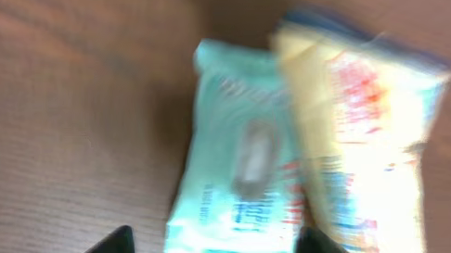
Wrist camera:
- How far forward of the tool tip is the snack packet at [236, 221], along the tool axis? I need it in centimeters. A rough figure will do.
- About 5 centimeters.
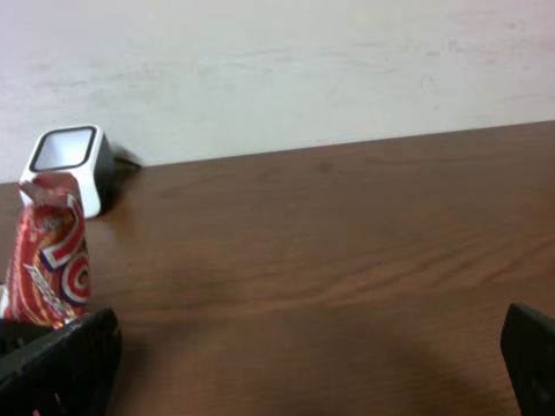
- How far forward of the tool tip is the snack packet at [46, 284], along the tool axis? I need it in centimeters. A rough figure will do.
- About 10 centimeters.
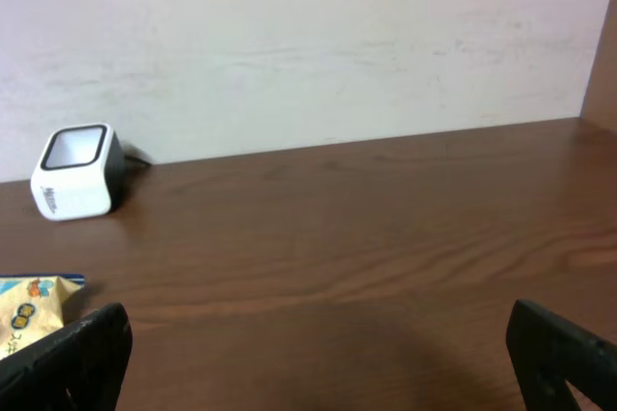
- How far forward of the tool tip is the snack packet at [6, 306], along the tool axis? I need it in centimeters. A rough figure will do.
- About 15 centimeters.
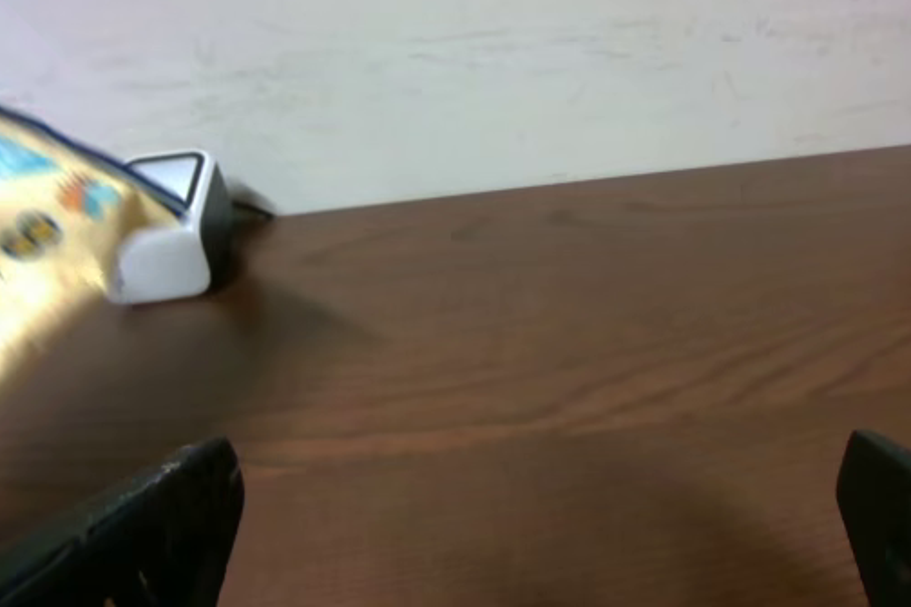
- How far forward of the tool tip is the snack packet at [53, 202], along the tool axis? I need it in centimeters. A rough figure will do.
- About 14 centimeters.
